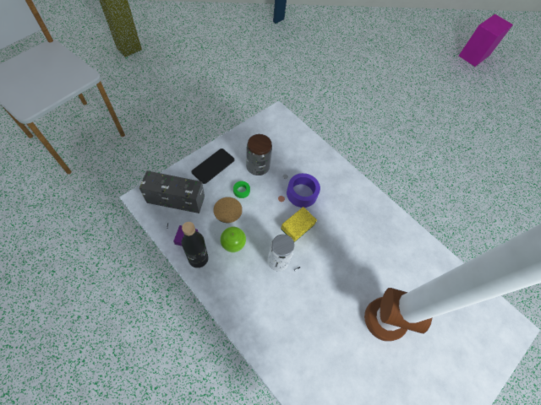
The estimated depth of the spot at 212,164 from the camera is 1.181 metres.
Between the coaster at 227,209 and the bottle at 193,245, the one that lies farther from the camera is the coaster.
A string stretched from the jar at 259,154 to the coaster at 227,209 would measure 0.205 metres.
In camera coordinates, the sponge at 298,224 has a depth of 1.067 metres.
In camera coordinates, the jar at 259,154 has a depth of 1.077 metres.
